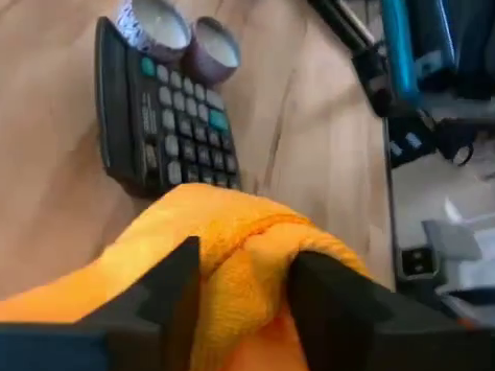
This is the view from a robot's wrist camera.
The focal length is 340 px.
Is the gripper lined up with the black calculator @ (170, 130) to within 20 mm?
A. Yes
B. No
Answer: B.
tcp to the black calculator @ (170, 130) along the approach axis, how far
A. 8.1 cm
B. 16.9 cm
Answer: B.
